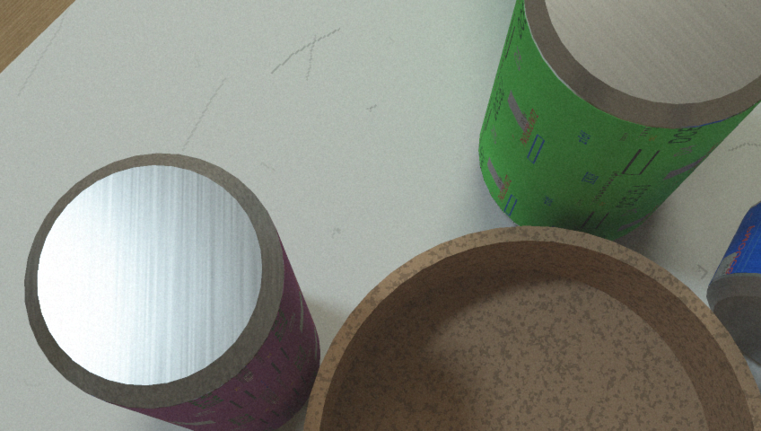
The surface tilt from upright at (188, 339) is 90°.
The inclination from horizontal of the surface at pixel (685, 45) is 0°.
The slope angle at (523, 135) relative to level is 90°.
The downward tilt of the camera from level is 75°.
